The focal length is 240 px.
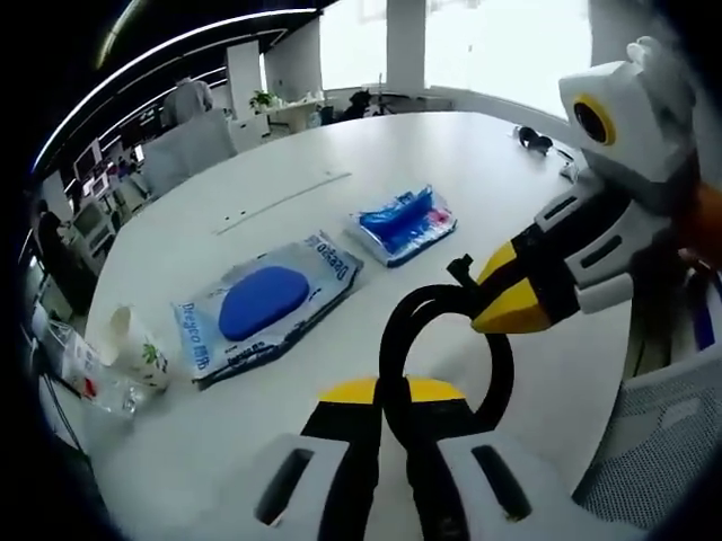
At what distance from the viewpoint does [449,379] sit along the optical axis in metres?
0.183

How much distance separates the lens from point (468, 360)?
194 millimetres

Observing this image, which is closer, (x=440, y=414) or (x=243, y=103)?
(x=440, y=414)

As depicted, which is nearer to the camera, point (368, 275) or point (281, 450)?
point (281, 450)

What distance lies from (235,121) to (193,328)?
3.169 m

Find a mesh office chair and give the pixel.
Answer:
(660, 451)

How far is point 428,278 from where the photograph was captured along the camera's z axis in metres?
0.260

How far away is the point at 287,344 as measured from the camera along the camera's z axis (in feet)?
0.676

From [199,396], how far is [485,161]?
725mm

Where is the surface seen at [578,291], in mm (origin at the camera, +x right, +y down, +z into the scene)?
(88, 6, 82)

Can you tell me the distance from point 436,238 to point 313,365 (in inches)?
8.31

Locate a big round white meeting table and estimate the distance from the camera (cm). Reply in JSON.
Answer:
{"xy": [451, 145], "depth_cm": 62.4}

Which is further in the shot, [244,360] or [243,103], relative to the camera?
[243,103]

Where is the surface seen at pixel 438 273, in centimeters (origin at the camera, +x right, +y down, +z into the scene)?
(6.1, -0.5, 26.6)

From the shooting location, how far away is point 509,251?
135mm

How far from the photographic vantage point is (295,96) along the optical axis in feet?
12.274

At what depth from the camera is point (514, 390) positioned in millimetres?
170

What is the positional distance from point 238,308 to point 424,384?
0.695 feet

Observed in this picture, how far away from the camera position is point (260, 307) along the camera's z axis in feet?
0.721
